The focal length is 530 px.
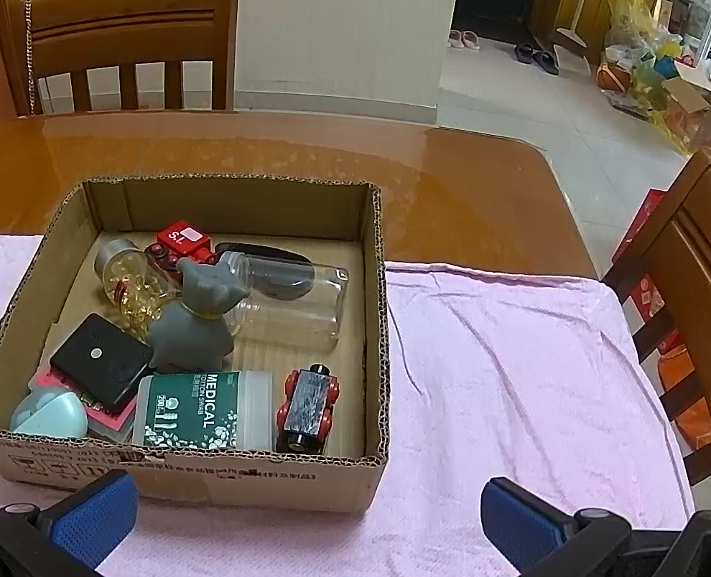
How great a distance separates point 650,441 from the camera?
36.7cm

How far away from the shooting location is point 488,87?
261.8cm

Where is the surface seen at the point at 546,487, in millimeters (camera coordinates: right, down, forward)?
(134, 133, 333)

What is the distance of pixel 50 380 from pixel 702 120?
3.135 metres

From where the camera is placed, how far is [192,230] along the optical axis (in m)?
0.413

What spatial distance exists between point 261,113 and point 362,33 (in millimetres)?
1546

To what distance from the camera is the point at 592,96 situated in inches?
111.62

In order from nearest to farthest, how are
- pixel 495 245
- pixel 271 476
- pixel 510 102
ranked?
pixel 271 476 → pixel 495 245 → pixel 510 102

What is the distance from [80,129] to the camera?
1.927 ft

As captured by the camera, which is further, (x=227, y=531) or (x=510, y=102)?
(x=510, y=102)

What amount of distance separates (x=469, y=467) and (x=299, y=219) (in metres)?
0.241

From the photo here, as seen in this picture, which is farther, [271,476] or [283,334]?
[283,334]

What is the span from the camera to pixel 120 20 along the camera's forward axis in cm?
73.4

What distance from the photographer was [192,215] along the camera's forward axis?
17.31 inches

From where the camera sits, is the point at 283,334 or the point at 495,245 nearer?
the point at 283,334

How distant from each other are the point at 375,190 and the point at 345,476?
0.236m

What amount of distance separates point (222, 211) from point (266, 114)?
251 mm

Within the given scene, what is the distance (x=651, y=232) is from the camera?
1.782ft

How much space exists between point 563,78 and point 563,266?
295.7 centimetres

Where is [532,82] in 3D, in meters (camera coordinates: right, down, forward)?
(1.013, -1.187, 2.782)

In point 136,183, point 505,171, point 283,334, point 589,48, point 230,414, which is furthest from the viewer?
point 589,48

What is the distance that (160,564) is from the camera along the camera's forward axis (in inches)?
10.70

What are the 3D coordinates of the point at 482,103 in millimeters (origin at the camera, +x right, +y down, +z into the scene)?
(623, -905, 2446)
